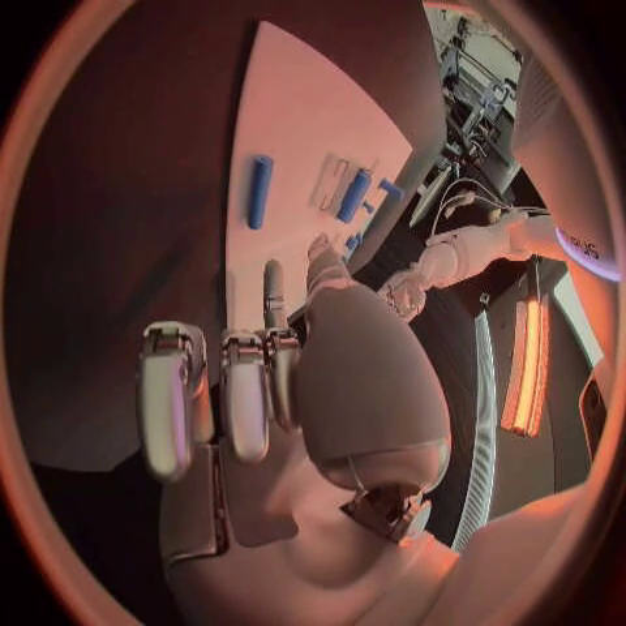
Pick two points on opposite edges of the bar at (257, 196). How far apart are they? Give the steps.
Actual span ≈ 4.8 cm
Endpoints: (253, 228), (264, 156)
Apparent span = √((264 − 253)² + (228 − 156)²) = 73 px
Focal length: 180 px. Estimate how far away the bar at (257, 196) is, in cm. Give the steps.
Distance from the camera = focal length × actual span / apparent span = 180 × 4.8 / 73 = 11.8 cm
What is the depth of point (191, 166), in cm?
8.1
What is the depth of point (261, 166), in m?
0.105
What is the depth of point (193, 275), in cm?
14.2
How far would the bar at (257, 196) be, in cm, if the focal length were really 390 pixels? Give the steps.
Distance from the camera = focal length × actual span / apparent span = 390 × 4.8 / 73 = 25.6 cm
